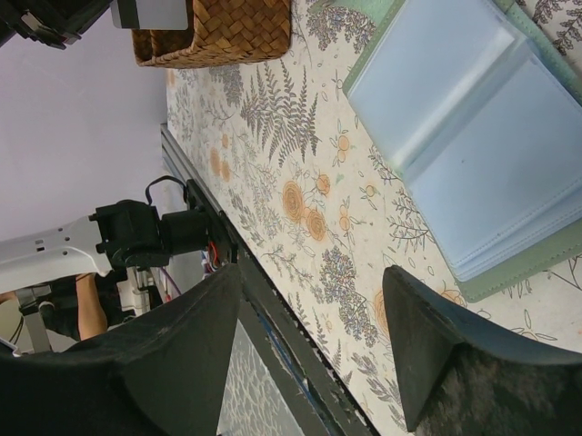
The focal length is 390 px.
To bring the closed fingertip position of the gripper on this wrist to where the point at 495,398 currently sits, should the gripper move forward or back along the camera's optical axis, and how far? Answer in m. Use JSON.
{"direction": "back", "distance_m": 0.094}

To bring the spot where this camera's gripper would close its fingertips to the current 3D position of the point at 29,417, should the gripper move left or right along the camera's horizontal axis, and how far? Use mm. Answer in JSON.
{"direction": "left", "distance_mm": 38}

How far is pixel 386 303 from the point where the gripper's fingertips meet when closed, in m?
0.030

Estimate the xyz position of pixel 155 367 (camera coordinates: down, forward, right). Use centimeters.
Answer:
(2.7, 7.1, -2.4)

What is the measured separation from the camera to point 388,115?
0.225 meters

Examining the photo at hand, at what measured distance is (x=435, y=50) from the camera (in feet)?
0.630

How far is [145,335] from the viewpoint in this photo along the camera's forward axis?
0.261 ft

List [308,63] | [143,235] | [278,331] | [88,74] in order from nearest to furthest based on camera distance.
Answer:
[308,63] → [278,331] → [143,235] → [88,74]

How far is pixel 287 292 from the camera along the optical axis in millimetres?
414

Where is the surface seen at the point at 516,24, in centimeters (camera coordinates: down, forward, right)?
(-8.4, 16.5, 9.8)

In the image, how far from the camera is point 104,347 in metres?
0.072

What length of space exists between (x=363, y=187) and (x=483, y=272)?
10.8 cm

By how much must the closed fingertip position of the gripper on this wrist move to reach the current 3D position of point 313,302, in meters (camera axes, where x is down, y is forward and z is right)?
(0.059, 0.220, 0.013)

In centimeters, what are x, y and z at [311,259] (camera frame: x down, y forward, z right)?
(3.8, 35.7, 1.9)

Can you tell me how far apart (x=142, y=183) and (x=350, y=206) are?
2.196 feet

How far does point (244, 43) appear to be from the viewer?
31.0cm

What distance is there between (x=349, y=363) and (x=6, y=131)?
2.247 ft

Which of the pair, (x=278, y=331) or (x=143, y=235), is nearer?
(x=278, y=331)

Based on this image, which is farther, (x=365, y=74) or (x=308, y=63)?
(x=308, y=63)

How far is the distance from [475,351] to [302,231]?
300 mm

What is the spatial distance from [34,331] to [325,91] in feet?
2.934

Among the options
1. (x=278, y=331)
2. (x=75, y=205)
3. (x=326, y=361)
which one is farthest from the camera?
(x=75, y=205)

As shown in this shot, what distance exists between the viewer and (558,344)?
171 millimetres

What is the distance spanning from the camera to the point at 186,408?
0.288ft

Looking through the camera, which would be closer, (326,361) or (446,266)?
(446,266)

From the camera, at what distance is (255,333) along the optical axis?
1.663 feet
